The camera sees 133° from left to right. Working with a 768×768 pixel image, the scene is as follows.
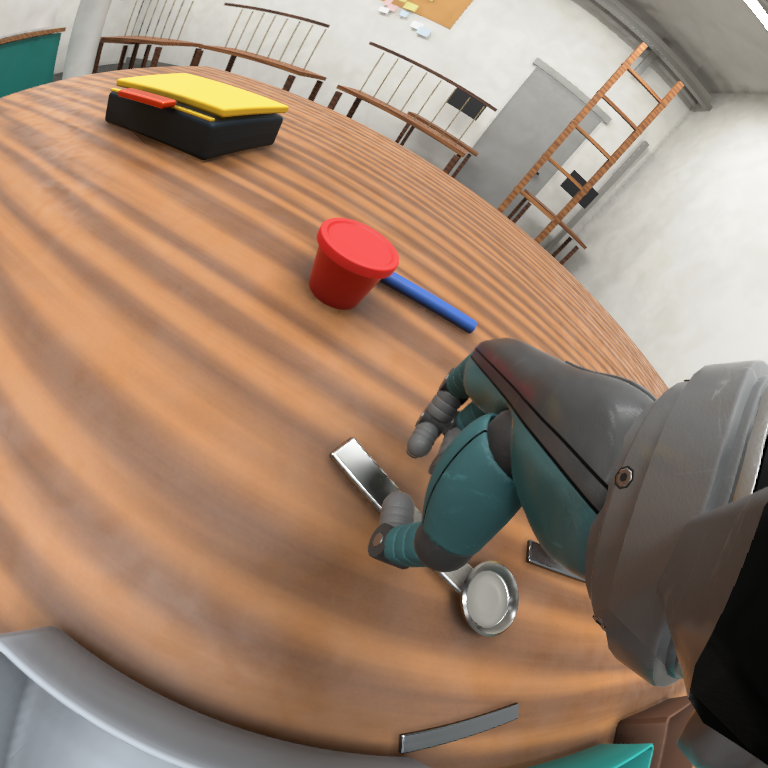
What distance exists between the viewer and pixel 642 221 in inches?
96.09

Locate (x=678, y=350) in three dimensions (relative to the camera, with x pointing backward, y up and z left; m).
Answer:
(-1.597, 0.225, -1.980)

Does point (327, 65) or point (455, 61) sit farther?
point (327, 65)

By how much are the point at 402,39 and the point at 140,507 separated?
16.487 ft

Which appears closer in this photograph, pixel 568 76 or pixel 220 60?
pixel 568 76

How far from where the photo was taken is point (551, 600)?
0.20 metres

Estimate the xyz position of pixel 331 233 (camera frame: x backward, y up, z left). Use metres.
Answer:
(-0.229, 0.113, 0.039)

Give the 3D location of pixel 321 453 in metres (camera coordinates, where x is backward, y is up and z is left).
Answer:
(-0.190, -0.041, 0.037)

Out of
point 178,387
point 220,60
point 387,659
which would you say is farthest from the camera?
point 220,60

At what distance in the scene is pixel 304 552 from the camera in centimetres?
15.2

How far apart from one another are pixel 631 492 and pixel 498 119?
4.68 m

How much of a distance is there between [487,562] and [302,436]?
143 mm

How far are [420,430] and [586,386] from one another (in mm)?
119

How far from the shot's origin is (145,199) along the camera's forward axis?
22.5 centimetres

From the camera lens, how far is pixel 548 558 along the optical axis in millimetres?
222

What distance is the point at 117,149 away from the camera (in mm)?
242

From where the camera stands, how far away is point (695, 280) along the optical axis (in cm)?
159.8

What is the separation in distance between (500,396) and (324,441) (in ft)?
0.41

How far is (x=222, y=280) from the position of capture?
0.729 feet

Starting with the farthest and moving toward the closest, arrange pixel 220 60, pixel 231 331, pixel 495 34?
pixel 220 60, pixel 495 34, pixel 231 331

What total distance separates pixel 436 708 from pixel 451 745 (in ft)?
0.11

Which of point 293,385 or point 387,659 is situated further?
point 293,385

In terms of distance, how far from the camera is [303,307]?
0.816ft
